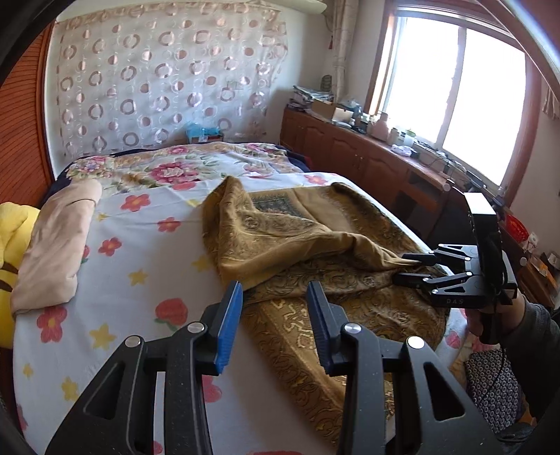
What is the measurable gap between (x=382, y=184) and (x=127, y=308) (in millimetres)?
1526

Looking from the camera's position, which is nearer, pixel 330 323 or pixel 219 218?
pixel 330 323

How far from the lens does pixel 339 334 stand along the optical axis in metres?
0.07

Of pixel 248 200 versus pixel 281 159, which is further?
pixel 281 159

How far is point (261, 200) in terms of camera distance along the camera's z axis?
34.9cm

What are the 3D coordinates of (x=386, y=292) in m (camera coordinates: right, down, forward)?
(0.130, 0.065, 0.221)

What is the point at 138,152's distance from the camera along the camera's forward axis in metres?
1.09

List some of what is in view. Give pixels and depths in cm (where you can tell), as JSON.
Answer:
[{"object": "folded beige garment", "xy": [56, 242]}, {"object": "mustard-gold scarf", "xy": [298, 245], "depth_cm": 21.5}, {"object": "wooden cabinet", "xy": [368, 158], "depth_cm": 138.2}]

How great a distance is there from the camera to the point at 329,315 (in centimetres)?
8.3

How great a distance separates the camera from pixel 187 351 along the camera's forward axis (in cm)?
6.2

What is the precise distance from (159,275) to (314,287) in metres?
0.18

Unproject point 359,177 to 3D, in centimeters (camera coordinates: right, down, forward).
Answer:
(63.4, -43.6, 149.0)

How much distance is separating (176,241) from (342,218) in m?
0.26

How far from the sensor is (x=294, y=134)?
2.04 metres

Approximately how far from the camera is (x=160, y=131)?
1.61 metres

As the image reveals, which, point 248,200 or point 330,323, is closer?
point 330,323

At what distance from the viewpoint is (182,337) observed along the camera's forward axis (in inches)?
2.71

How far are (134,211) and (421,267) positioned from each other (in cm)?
43.3
